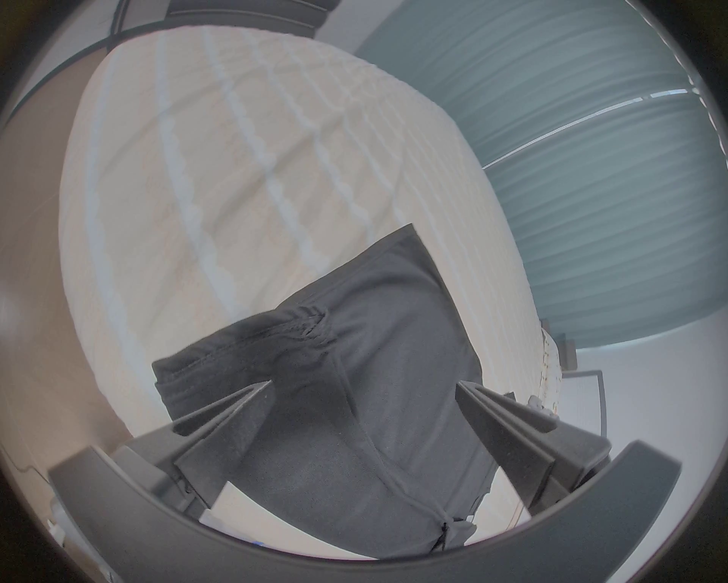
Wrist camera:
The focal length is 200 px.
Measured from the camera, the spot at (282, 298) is 144 mm away.
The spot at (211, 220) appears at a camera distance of 117 mm.
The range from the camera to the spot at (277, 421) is 114 mm.
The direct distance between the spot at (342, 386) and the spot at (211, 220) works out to 162 mm.
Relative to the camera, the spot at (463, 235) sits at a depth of 385 mm.
